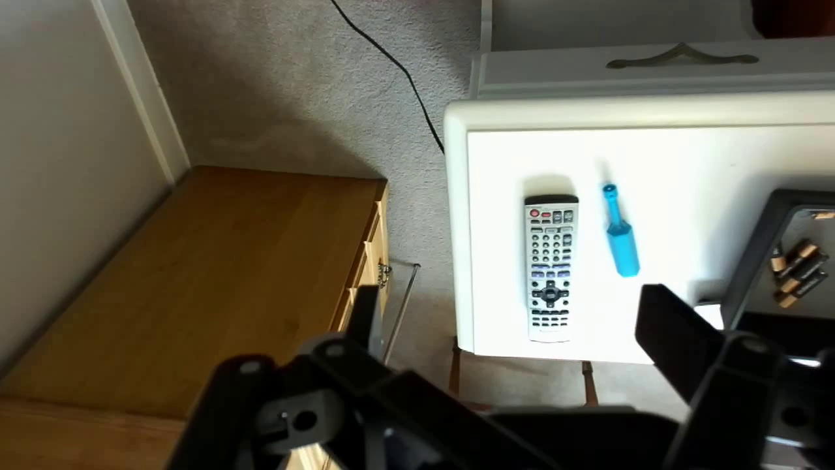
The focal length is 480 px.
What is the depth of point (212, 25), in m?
1.11
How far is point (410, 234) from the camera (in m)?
1.42
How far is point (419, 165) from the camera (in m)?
1.26
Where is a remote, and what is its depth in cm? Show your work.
Location: (551, 275)
Edge pixels: (526, 269), (571, 269)
Apparent size = 571 - 526 = 45 px
True size ~ 4.5 cm
Depth = focal length * true size / apparent size = 480 * 4.5 / 45 = 48.0 cm
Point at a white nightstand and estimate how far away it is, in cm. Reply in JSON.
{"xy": [685, 156], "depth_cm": 41.5}
